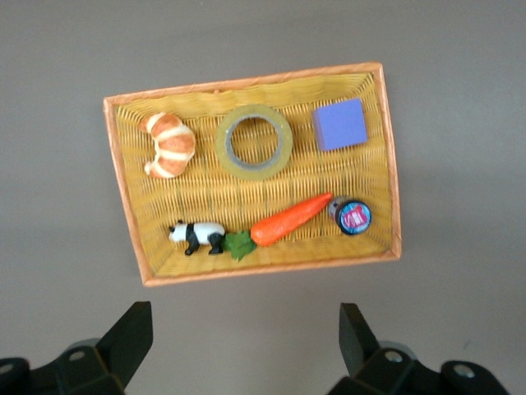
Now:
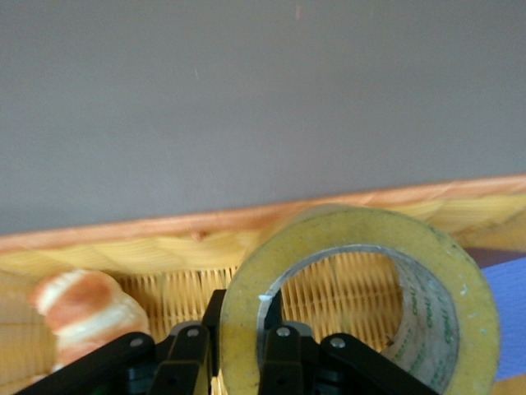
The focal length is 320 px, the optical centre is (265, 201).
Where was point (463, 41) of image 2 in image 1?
out of view
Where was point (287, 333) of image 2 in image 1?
on the gripper
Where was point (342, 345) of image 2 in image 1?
on the gripper
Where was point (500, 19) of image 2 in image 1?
out of view
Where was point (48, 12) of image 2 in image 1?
out of view
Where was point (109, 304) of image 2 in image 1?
[177, 127]
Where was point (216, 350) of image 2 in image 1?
on the gripper
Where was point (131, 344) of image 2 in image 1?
on the gripper
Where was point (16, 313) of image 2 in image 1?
[135, 133]
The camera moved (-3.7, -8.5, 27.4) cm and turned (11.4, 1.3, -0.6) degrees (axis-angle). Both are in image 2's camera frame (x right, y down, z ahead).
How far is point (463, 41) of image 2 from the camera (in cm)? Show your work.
Same point in image 1: out of view, so can't triangulate
Estimated depth: about 26.1 cm
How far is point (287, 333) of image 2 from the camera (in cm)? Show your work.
Same point in image 1: it moves with the camera, so can't triangulate
Estimated depth: about 11.7 cm
